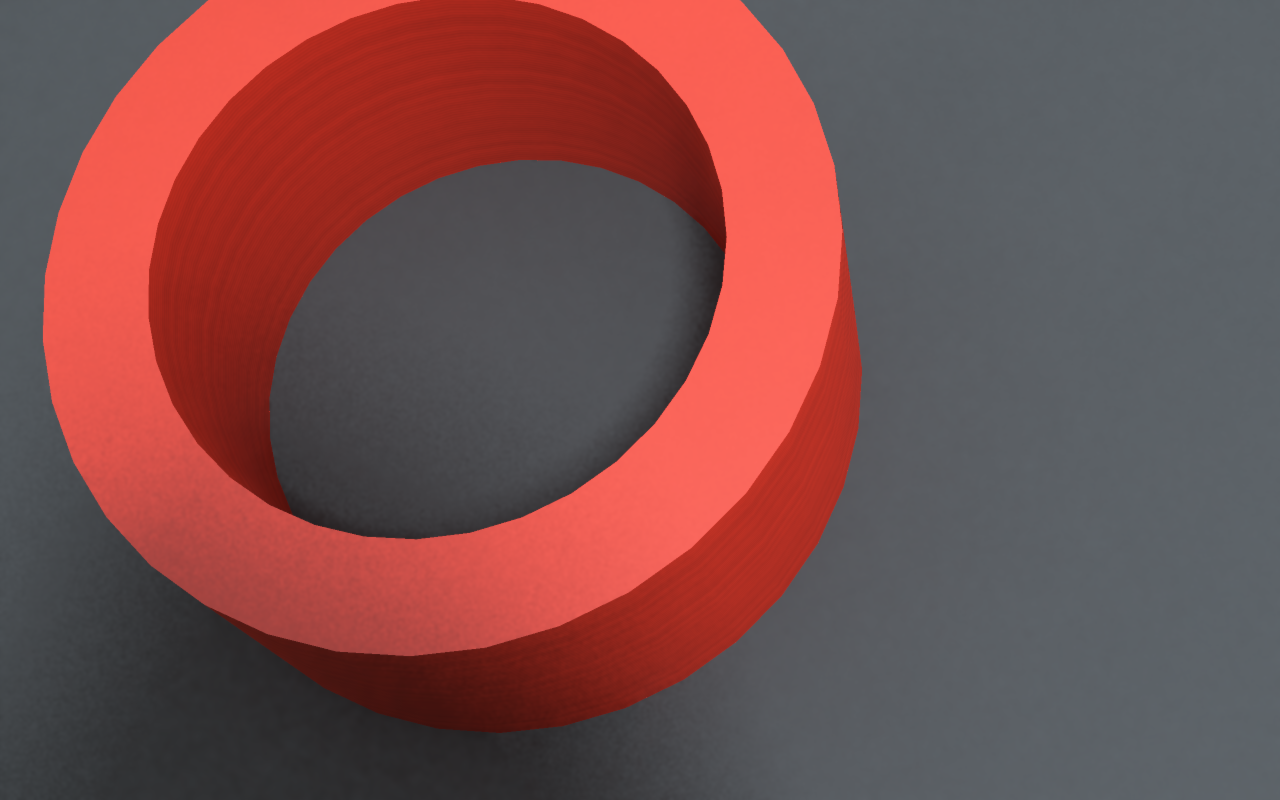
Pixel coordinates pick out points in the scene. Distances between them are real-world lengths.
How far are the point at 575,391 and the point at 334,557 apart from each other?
0.07 m

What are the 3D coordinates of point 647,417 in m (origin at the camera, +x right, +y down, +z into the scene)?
(0.001, 0.003, 0.292)

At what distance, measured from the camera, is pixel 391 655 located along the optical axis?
235 mm

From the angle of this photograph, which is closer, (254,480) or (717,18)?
(717,18)

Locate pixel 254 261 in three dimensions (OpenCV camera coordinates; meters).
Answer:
(-0.057, -0.020, 0.290)

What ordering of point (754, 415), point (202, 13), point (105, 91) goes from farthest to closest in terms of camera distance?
1. point (105, 91)
2. point (202, 13)
3. point (754, 415)

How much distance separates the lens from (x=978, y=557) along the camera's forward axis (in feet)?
0.91

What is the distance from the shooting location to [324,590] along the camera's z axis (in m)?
0.24

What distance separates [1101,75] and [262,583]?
149mm

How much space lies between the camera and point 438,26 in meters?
0.27

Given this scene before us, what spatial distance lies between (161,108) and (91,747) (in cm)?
9.4

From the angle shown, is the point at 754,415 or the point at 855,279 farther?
the point at 855,279

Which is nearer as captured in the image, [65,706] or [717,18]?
[717,18]

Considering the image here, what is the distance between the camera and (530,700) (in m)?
0.26

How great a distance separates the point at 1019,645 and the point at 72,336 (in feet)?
0.44

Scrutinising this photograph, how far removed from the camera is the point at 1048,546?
0.28 m

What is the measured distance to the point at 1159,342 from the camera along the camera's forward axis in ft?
0.93

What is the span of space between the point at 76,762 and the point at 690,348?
108 millimetres

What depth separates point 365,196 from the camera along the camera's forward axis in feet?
1.00

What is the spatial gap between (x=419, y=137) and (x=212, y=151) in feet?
0.13

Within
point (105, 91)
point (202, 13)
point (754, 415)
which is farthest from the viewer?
point (105, 91)

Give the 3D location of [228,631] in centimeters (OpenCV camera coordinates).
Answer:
(-6.1, 3.4, 29.0)

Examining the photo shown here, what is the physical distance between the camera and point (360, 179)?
11.84 inches
